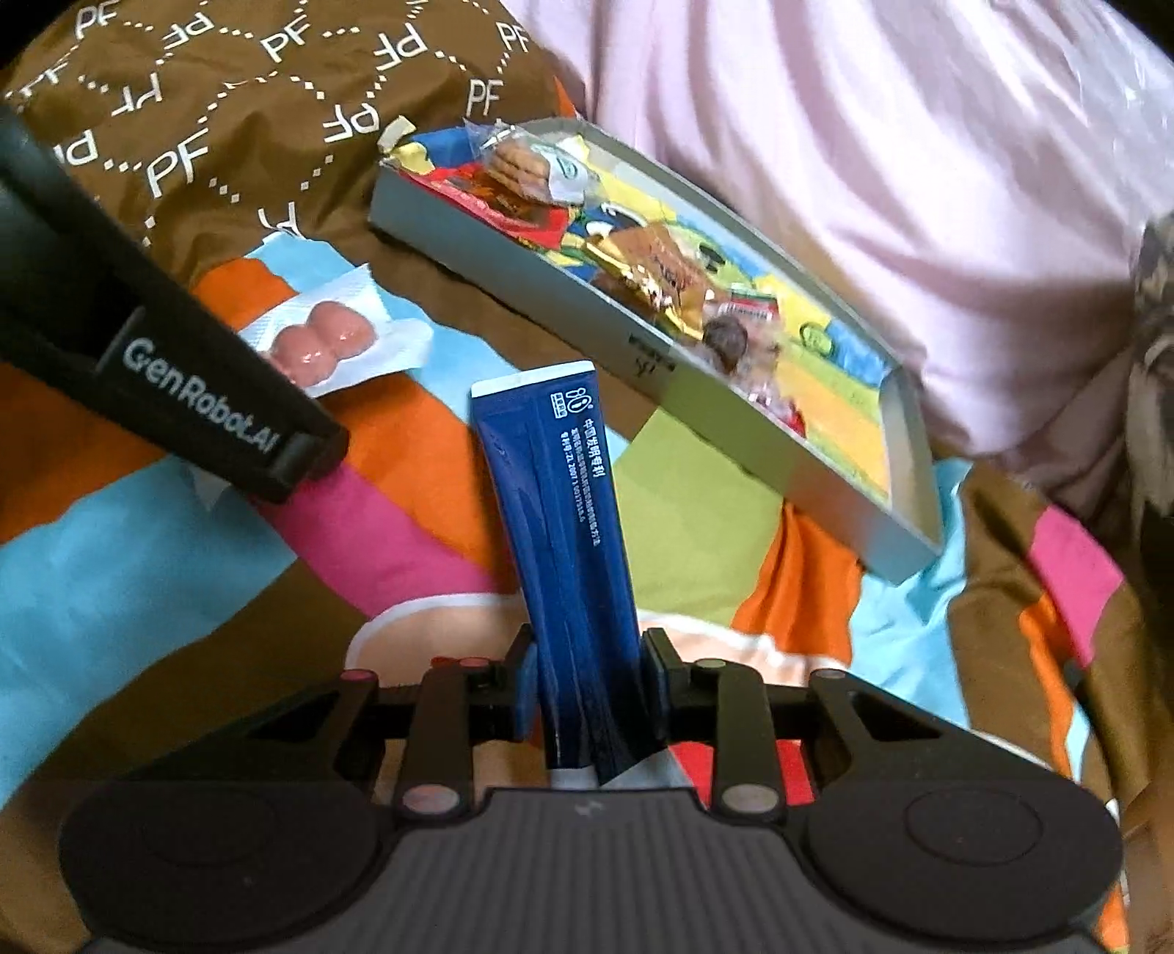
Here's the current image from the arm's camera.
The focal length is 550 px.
**Question:** If you faced the camera, which of your ears, left or right, would be farther from the pink pillow at (963,164)?
**Answer:** Right

**Question:** Would the pink pillow at (963,164) have to move rightward in the picture to reach its centre?
**Answer:** No

